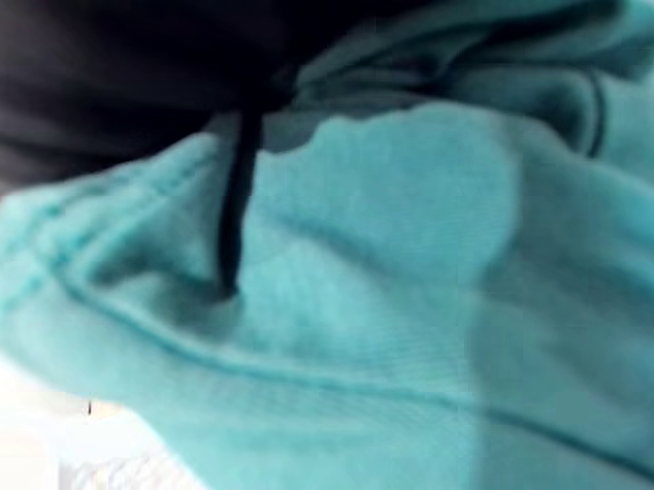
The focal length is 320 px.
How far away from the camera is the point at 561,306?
2.06 inches

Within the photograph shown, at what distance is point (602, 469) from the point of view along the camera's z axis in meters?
0.044

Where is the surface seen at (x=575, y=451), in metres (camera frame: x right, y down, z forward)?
(0.036, 0.027, 0.045)

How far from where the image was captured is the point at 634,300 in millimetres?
52

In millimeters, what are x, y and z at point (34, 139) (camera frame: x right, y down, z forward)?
(-54, -24, 61)

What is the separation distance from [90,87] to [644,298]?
100 millimetres

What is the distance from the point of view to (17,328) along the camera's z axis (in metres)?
0.058

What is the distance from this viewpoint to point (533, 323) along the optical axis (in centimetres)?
5.1

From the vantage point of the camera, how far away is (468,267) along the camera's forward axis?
53 millimetres

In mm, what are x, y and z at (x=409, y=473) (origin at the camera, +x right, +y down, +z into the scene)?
(13, 31, 47)

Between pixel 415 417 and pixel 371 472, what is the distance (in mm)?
11

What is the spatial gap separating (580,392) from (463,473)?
0.069ft

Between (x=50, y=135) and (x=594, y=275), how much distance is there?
0.330ft

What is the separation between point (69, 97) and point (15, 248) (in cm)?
3.0

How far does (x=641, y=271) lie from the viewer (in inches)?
2.07

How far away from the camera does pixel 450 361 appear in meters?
0.049

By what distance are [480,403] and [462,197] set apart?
32 millimetres

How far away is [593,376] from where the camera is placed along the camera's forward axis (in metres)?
0.048
